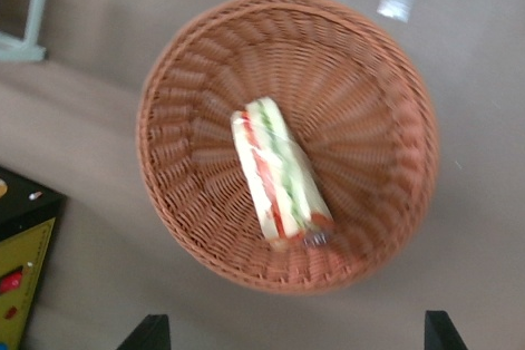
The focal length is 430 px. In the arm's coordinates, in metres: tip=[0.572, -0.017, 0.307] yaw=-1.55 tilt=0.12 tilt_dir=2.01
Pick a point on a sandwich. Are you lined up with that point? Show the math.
Sandwich: pixel (279, 172)
Going straight down, the gripper lands at: (345, 149)
Error right in the picture ≈ -0.053 m
Error up in the picture ≈ -0.005 m
Picture right, in the arm's axes = (cos(yaw), sin(yaw)) = (cos(-1.55), sin(-1.55)) = (0.021, -1.000)
Picture up, in the arm's axes = (-sin(yaw), cos(yaw)) = (1.000, 0.021)
Move = error right * picture right + error up * picture up = -0.053 * (0.021, -1.000) + (-0.005) * (1.000, 0.021) = (-0.006, 0.053) m
Target = tip + move = (0.572, -0.017) + (-0.006, 0.053) = (0.566, 0.036) m
Length of the move = sqrt((-0.006)^2 + 0.053^2) = 0.053 m
Lined up (within 0.02 m)? 0.053 >= 0.02, so no
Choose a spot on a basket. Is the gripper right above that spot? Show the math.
Basket: pixel (190, 86)
Going straight down, the gripper lands at: (345, 149)
Error right in the picture ≈ -0.158 m
Error up in the picture ≈ 0.066 m
Picture right, in the arm's axes = (cos(yaw), sin(yaw)) = (cos(-1.55), sin(-1.55)) = (0.021, -1.000)
Picture up, in the arm's axes = (-sin(yaw), cos(yaw)) = (1.000, 0.021)
Move = error right * picture right + error up * picture up = -0.158 * (0.021, -1.000) + 0.066 * (1.000, 0.021) = (0.063, 0.159) m
Target = tip + move = (0.572, -0.017) + (0.063, 0.159) = (0.635, 0.142) m
Length of the move = sqrt(0.063^2 + 0.159^2) = 0.171 m
Lined up (within 0.02 m)? 0.171 >= 0.02, so no
